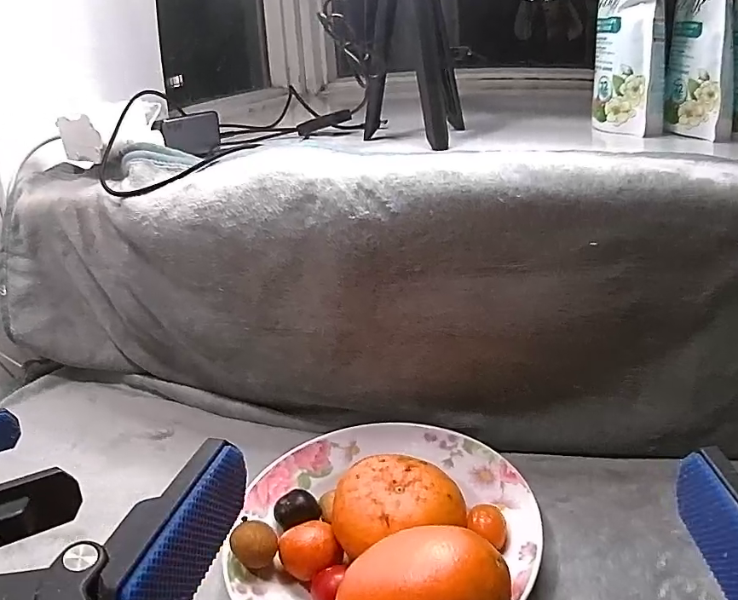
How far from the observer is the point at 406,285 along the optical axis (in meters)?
0.31

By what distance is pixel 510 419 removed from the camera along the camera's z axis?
0.34m

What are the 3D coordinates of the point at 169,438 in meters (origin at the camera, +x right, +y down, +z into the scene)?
(-0.171, 0.114, 0.408)

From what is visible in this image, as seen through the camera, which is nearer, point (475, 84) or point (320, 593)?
point (320, 593)

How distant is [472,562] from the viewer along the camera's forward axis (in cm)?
18.4

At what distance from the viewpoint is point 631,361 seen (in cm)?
28.7

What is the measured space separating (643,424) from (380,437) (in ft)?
0.57

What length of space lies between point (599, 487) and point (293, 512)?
0.19m

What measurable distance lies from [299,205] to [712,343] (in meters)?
0.27

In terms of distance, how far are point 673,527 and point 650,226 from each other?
18.1cm

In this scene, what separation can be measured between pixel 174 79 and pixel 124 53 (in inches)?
9.05

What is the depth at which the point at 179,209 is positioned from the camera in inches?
14.04

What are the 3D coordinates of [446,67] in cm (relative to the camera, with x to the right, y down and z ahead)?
(5.6, -18.5, 38.5)

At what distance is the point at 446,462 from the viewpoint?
0.32 meters

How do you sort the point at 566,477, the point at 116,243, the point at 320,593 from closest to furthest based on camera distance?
the point at 320,593, the point at 566,477, the point at 116,243

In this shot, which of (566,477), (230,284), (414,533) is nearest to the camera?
(414,533)

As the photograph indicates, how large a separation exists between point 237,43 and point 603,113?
0.84 m

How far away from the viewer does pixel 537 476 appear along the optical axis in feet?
1.05

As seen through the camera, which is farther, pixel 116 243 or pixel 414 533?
pixel 116 243

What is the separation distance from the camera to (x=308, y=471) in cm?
32.8

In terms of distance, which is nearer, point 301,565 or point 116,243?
point 301,565

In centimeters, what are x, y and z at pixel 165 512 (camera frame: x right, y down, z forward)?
(-3.9, 3.8, 8.6)

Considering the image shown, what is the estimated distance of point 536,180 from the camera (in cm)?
26.9
